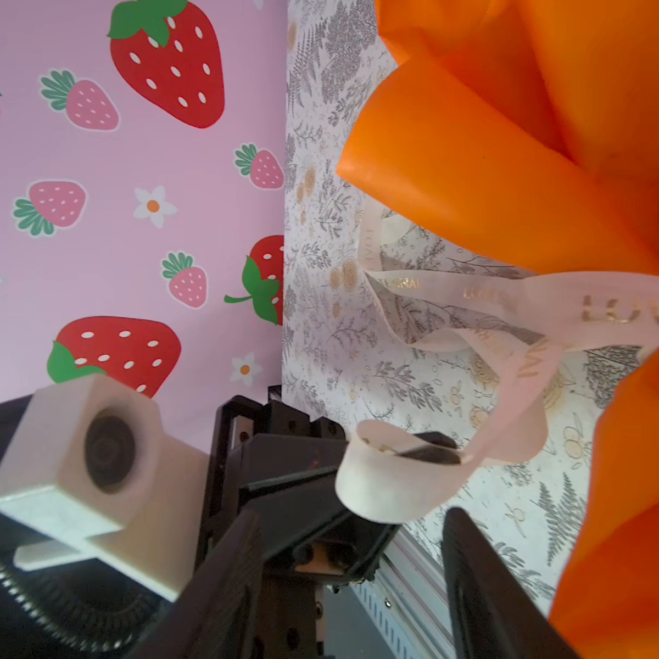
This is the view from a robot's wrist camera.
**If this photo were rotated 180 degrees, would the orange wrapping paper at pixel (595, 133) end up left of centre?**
yes

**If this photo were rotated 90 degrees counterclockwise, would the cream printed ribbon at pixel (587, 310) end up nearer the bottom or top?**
top

